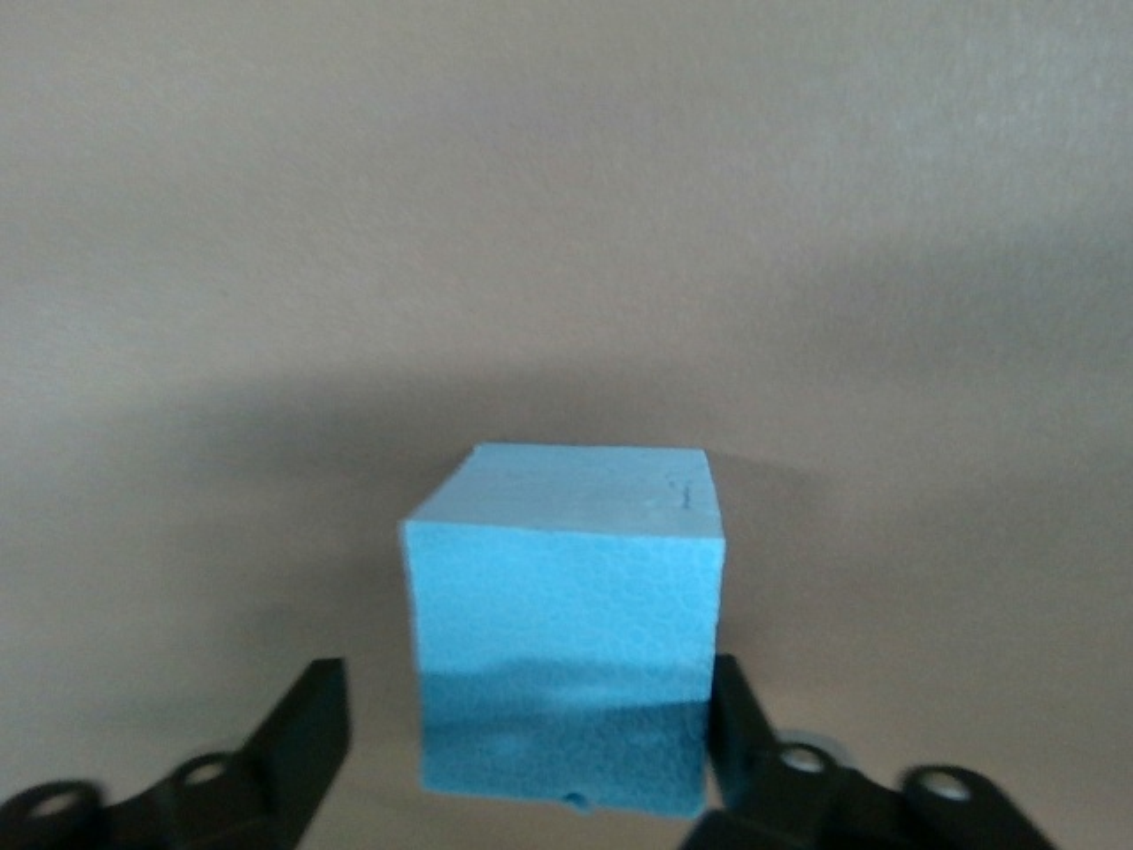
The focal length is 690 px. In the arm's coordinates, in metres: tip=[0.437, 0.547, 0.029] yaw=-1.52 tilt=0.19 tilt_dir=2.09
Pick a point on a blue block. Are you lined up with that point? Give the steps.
Blue block: at (567, 620)
Where the gripper would land: (525, 677)
Offset right in the picture ≈ 0.015 m
Offset up in the picture ≈ 0.029 m
Picture right, in the arm's axes = (cos(yaw), sin(yaw)) = (cos(-1.52), sin(-1.52)) = (0.051, -0.999)
Picture up, in the arm's axes = (-sin(yaw), cos(yaw)) = (0.999, 0.051)
Move = offset right * picture right + offset up * picture up = 0.015 * (0.051, -0.999) + 0.029 * (0.999, 0.051) = (0.030, -0.014) m
New position = tip + move = (0.437, 0.547) + (0.030, -0.014) = (0.467, 0.533) m
Distance to move = sqrt(0.030^2 + (-0.014)^2) = 0.033 m
Lined up (within 0.02 m)? 0.033 >= 0.02, so no
